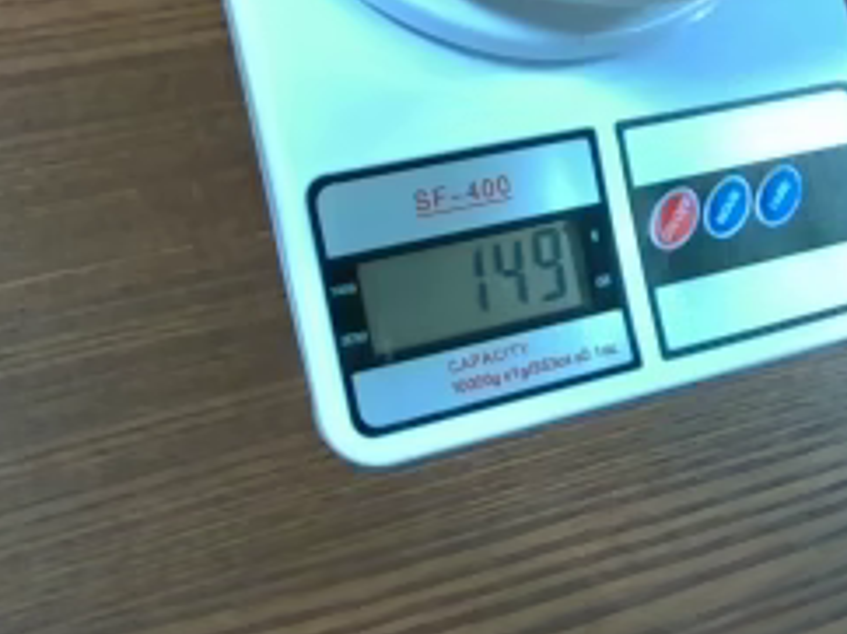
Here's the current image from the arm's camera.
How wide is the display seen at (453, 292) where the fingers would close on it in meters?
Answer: The display seen at (453, 292): about 0.020 meters.
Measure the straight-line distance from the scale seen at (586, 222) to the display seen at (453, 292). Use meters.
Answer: Around 0.035 meters.
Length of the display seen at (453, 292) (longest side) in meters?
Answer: around 0.050 meters
